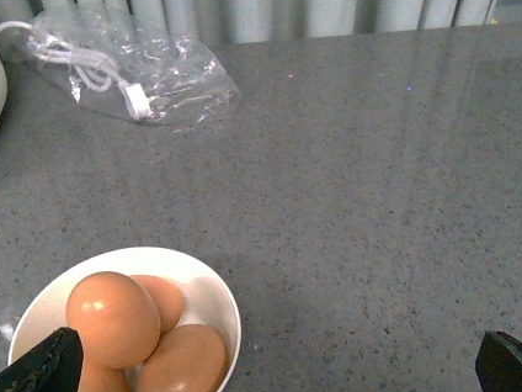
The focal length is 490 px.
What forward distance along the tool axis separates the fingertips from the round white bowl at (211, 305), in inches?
5.7 inches.
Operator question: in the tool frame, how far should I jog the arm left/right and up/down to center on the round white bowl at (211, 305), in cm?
Left: 1.9 centimetres and down: 10.4 centimetres.
